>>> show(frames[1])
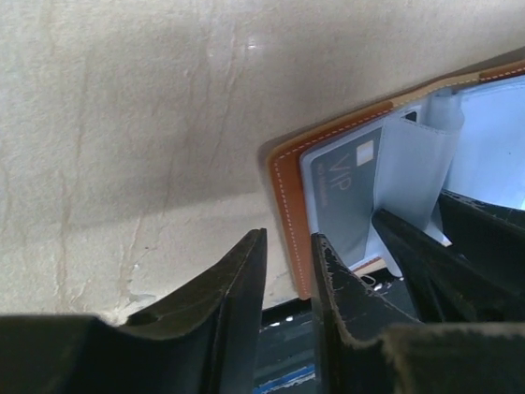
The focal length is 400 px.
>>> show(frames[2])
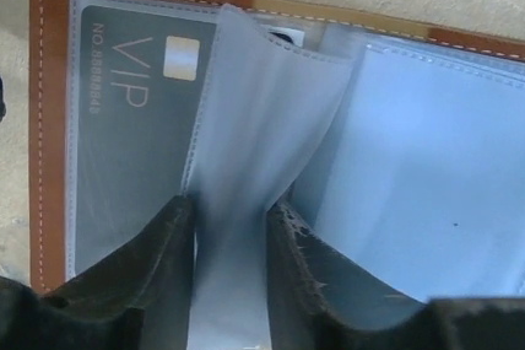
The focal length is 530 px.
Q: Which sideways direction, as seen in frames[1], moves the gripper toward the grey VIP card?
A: Right.
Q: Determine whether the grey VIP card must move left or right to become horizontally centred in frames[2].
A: Right.
